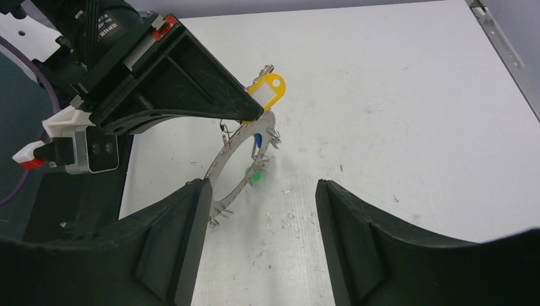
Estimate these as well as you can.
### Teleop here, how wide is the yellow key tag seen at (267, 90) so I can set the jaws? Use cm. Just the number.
3

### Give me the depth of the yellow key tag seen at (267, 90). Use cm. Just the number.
22

